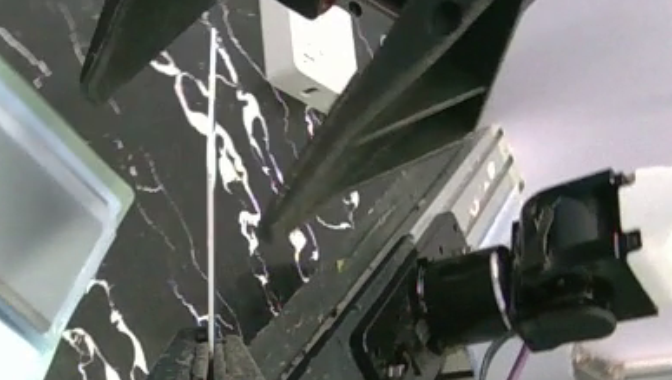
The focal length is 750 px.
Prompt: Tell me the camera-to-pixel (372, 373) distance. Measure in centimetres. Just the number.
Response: 45.4

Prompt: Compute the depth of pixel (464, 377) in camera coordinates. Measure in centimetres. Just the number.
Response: 55.3

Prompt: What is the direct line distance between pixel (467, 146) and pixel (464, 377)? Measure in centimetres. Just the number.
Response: 23.9

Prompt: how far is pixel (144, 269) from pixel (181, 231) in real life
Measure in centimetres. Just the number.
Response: 3.3

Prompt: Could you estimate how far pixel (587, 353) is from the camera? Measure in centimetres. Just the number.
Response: 81.4

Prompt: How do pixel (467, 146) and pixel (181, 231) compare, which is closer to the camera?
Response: pixel (181, 231)

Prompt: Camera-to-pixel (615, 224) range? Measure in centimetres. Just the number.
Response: 44.5

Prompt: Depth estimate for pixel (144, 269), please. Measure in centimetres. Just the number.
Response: 32.2

